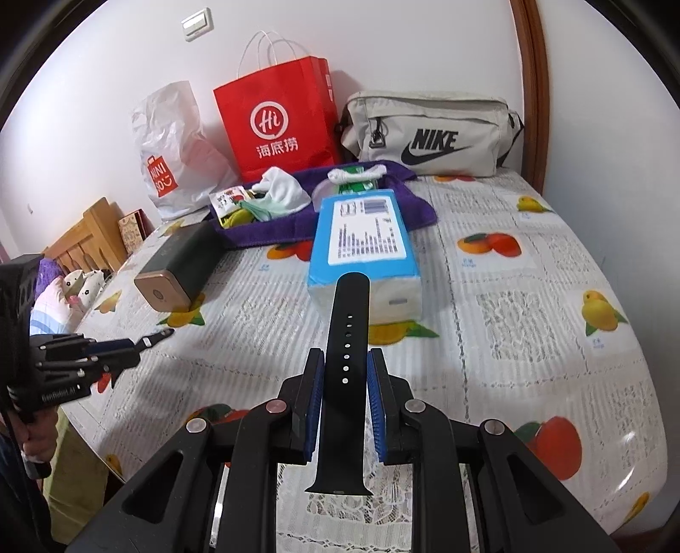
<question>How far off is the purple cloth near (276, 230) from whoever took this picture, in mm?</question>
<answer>341 millimetres, roughly.</answer>
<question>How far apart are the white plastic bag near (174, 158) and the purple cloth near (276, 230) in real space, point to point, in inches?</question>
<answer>The distance is about 13.7 inches.</answer>
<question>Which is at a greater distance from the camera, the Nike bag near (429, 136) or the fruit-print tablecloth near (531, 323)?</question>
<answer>The Nike bag is more distant.</answer>
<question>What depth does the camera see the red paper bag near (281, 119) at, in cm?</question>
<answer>It's roughly 43.7 centimetres from the lens.</answer>
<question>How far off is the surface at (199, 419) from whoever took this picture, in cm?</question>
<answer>6.6 centimetres, roughly.</answer>
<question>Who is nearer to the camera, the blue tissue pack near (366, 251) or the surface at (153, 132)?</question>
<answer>It looks like the blue tissue pack near (366, 251) is nearer.</answer>
